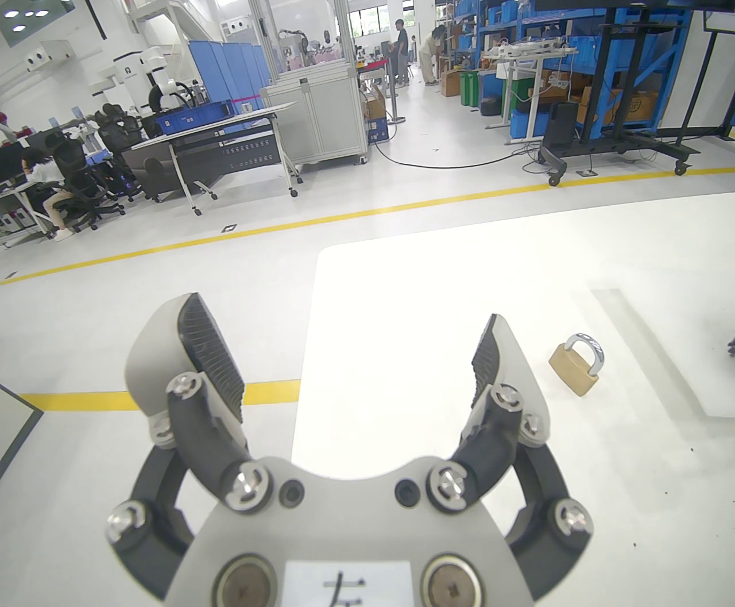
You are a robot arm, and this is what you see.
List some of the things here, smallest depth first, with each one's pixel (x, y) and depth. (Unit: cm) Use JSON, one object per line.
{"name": "brass padlock", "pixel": [569, 365], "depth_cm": 26.5}
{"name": "white folding table", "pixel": [396, 325], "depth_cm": 36.8}
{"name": "black rolling stand", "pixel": [620, 139], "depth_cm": 187.3}
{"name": "cardboard box", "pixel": [608, 117], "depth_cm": 208.2}
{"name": "blue plastic bin", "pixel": [181, 120], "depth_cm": 225.4}
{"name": "blue plastic bin", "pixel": [519, 120], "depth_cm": 253.7}
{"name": "black office chair", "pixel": [68, 154], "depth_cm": 275.2}
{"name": "cardboard box", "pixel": [375, 104], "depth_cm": 313.1}
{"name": "blue plastic bin", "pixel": [494, 13], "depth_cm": 347.4}
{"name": "blue plastic bin", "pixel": [464, 42], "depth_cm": 457.0}
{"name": "cardboard box", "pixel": [450, 80], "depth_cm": 469.9}

